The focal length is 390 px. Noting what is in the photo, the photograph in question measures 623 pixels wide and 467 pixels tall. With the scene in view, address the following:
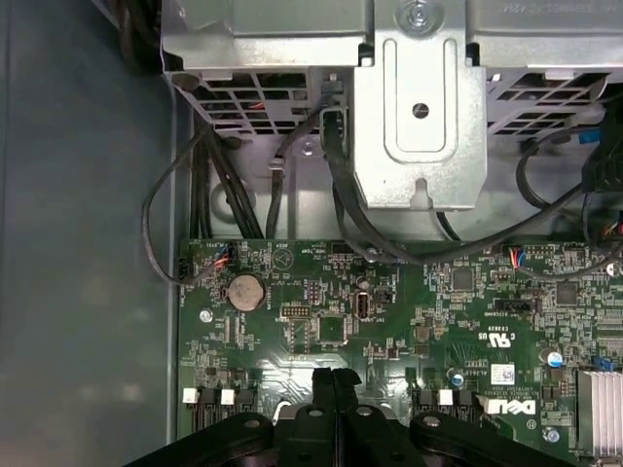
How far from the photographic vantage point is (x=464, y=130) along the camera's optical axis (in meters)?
0.139

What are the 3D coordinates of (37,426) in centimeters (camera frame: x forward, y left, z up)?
(11.8, 8.4, -5.8)

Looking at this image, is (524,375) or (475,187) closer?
(475,187)

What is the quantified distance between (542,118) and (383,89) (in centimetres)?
10.9

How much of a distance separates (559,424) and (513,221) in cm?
11.7

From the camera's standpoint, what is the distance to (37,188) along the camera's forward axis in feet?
0.390

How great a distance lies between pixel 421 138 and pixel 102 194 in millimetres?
125

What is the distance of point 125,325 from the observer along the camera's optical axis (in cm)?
17.0

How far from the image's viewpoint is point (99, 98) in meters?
0.150

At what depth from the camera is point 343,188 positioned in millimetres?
152

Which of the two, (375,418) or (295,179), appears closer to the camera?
(375,418)

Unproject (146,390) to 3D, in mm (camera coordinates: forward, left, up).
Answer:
(190, 81, -76)

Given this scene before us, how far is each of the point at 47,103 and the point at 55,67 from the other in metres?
0.014

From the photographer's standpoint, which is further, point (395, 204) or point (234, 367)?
point (234, 367)

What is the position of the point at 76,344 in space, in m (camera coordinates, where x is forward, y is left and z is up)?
(0.136, 0.083, -0.038)

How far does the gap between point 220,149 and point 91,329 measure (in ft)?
0.409

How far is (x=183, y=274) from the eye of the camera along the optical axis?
0.216 m

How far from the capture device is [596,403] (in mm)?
205

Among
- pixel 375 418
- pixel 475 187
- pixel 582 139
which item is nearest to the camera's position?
pixel 375 418

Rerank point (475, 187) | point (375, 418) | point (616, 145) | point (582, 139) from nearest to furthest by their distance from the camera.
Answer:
point (375, 418), point (475, 187), point (616, 145), point (582, 139)

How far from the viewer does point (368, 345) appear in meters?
0.218

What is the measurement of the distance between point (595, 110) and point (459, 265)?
9.9cm

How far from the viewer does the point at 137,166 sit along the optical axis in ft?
0.588
